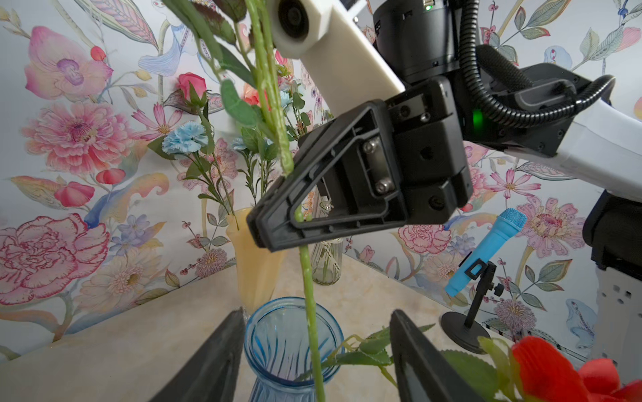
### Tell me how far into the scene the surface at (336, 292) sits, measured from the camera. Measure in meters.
0.637 m.

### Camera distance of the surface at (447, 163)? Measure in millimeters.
108 mm.

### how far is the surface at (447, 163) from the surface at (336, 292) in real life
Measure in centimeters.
59.4 cm.

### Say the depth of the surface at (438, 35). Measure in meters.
0.153 m.

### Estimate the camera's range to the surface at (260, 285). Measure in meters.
0.433 m.

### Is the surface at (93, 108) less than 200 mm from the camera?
No.

